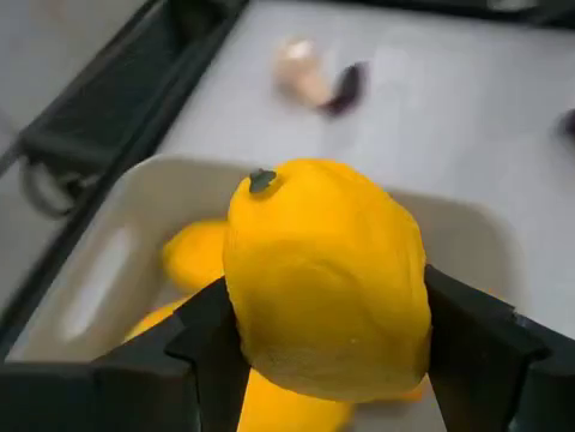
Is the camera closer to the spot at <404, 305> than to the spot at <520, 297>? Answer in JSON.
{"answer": true}
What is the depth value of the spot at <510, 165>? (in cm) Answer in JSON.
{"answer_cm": 31.2}
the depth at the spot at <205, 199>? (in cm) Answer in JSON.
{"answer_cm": 22.6}
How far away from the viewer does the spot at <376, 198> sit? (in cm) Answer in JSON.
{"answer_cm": 7.7}
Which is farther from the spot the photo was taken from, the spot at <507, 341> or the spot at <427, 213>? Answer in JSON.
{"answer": "spot at <427, 213>"}
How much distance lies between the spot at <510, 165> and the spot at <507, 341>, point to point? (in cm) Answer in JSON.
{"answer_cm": 29.7}
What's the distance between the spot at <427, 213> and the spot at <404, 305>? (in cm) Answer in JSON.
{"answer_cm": 13.5}
